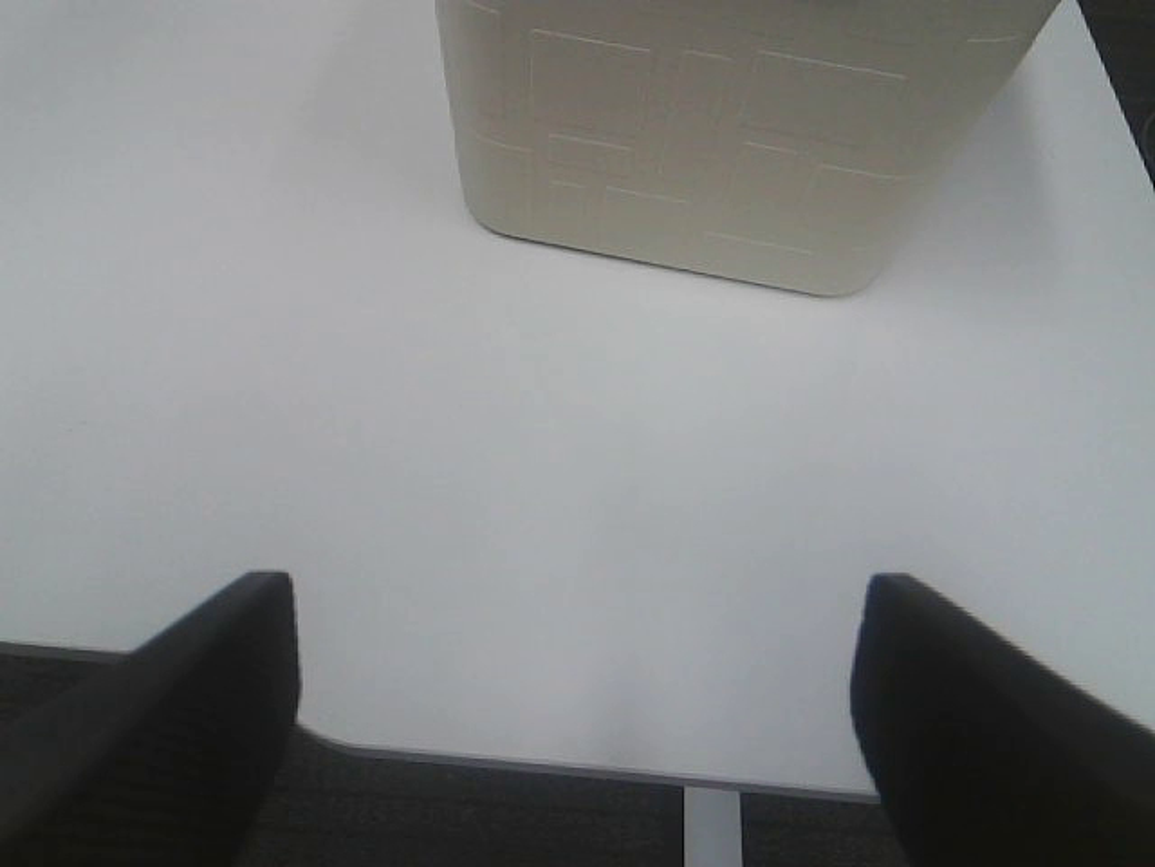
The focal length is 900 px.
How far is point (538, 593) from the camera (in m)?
0.299
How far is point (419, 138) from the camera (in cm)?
43.4
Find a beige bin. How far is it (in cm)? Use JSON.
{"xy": [722, 145], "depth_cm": 31.6}
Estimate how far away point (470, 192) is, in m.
0.375
